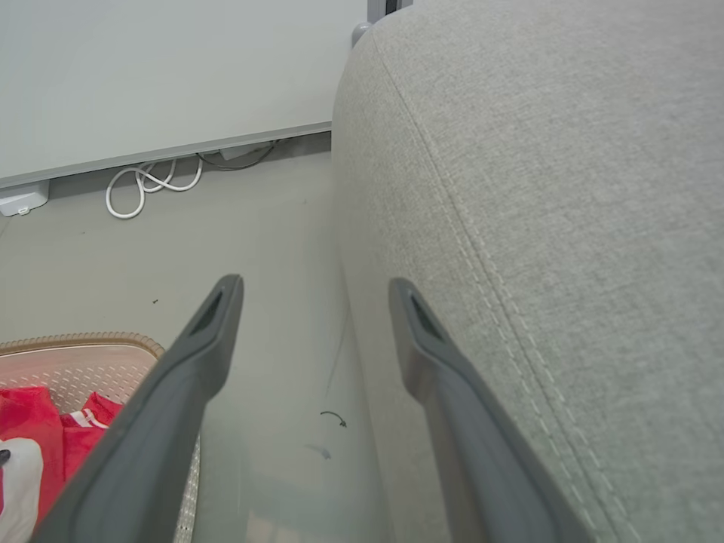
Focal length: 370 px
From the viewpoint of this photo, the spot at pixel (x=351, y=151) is 29.8 cm away.
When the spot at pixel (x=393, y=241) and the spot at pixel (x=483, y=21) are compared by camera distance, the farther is the spot at pixel (x=483, y=21).
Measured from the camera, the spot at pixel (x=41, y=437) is 29.1 cm away.
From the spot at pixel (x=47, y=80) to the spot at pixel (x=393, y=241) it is 65.7 cm.
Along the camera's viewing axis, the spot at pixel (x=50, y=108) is 53.9 cm out.
